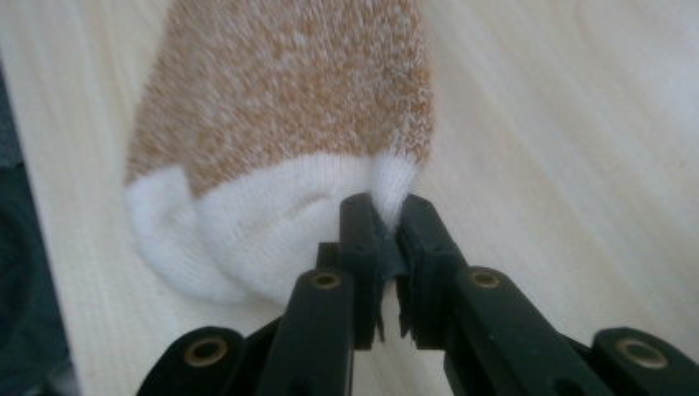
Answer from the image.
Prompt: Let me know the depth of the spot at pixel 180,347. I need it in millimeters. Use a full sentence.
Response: The camera is separated from the spot at pixel 180,347 by 58 mm.

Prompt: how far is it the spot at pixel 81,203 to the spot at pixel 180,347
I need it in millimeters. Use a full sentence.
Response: In the real scene, the spot at pixel 81,203 and the spot at pixel 180,347 are separated by 130 mm, point to point.

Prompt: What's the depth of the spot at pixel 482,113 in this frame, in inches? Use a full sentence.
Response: The spot at pixel 482,113 is at a depth of 6 in.

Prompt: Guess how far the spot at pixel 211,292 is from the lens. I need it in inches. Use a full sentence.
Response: The camera sees the spot at pixel 211,292 at a depth of 5 in.

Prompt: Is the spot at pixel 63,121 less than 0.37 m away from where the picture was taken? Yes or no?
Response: yes

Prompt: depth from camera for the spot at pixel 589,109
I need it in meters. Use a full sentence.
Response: The spot at pixel 589,109 appears at a camera distance of 0.14 m.

